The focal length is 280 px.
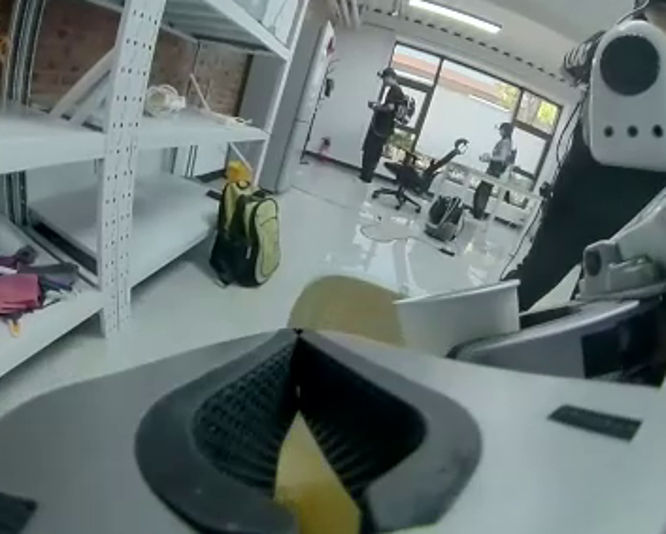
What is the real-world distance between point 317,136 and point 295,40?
11.335 feet

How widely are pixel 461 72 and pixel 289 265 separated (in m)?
4.724

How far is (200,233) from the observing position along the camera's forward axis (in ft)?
3.556

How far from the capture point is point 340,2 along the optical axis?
290.0 centimetres

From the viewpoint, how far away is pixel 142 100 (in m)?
0.475

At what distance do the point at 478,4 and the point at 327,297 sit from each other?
4.409 m

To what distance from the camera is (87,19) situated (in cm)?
57.2

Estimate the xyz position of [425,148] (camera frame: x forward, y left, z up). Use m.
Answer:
(4.526, -1.633, 1.962)

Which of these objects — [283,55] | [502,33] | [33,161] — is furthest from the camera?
[502,33]

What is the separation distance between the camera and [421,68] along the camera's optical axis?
3.968 meters

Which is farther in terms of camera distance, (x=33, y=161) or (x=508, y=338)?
(x=33, y=161)

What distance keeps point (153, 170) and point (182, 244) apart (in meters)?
0.794

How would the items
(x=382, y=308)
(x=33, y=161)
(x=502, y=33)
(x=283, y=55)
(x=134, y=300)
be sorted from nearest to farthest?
(x=382, y=308)
(x=33, y=161)
(x=134, y=300)
(x=283, y=55)
(x=502, y=33)

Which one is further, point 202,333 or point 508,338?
point 202,333

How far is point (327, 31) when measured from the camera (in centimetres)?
171.5

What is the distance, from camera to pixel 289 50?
1107mm

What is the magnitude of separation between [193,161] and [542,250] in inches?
76.48

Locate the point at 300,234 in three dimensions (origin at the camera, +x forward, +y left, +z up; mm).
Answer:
(1860, 209, 207)

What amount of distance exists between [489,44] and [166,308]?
562.9 cm

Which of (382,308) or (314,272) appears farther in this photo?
(314,272)

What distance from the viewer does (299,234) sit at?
1.853 m

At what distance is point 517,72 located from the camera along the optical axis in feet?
12.661

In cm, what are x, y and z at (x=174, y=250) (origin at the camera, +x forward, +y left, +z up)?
(94.0, 56.9, 4.2)
